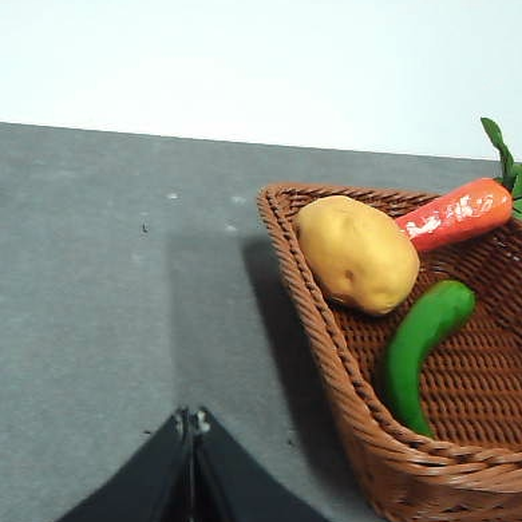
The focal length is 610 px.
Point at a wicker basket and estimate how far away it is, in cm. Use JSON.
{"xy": [517, 387], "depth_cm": 35.4}
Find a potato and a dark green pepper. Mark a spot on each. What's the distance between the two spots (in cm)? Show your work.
Potato: pixel (362, 260), depth ≈ 37.0 cm
Dark green pepper: pixel (442, 309), depth ≈ 36.0 cm
Gap in the image plane ≈ 5.4 cm
Depth gap = 37.0 - 36.0 = 1.0 cm
Total distance = √(gap in the image plane² + depth gap²) = √(5.4² + 1.0²) = 5.5 cm
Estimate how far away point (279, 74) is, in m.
0.716
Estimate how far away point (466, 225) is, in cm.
42.8
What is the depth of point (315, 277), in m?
0.393
